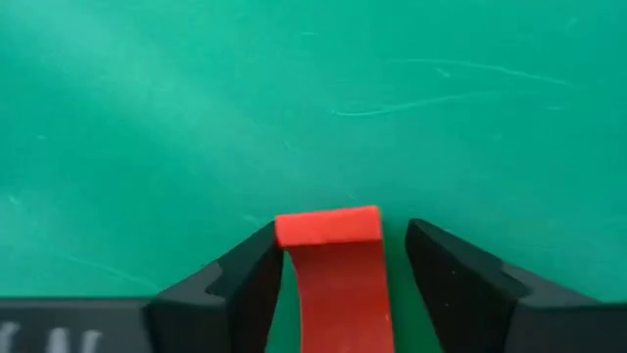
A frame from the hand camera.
In the wrist camera view, aligning the jaws with the red block takes a move of 0.6 centimetres left and 0.2 centimetres down.
